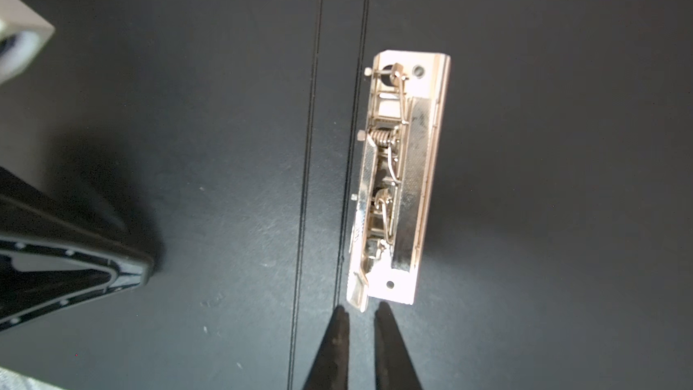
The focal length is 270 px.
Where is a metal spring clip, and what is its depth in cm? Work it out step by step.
Pixel: (398, 178)
Edges: (359, 177), (431, 185)
Size in pixels = √((431 - 359)² + (185 - 177)²) = 72 px
Actual size ≈ 3.4 cm
Distance from the camera = focal length × actual size / size in pixels = 270 × 3.4 / 72 = 12.8 cm
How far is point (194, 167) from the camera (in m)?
0.156
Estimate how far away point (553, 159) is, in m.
0.126
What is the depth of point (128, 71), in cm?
15.7
